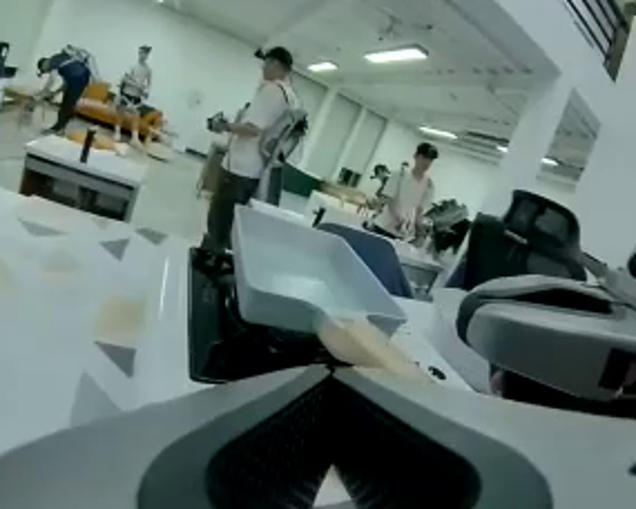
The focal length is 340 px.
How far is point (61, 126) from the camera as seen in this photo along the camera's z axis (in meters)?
3.973

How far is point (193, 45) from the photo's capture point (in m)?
4.474

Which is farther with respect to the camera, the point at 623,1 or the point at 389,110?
the point at 389,110

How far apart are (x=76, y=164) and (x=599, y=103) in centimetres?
407.2

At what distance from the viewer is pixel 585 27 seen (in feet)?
7.182

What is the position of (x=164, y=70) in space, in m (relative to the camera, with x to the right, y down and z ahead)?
(-2.438, -2.790, 4.509)

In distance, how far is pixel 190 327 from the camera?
0.272 m

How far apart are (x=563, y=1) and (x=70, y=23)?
635.4cm

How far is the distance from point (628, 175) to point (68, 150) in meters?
4.001

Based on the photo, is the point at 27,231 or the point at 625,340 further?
the point at 27,231

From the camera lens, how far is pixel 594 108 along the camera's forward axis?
2.378m

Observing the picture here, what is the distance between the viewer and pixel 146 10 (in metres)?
4.023

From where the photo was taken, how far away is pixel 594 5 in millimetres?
2103

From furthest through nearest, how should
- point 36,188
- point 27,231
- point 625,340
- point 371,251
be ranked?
point 36,188 → point 371,251 → point 27,231 → point 625,340

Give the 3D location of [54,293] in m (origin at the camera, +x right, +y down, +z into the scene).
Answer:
(-0.286, 0.050, 0.321)

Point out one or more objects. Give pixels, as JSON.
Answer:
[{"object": "pan", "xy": [295, 273]}]

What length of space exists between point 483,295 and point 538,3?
2.863 metres

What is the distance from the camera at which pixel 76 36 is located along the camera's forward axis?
12.720 ft
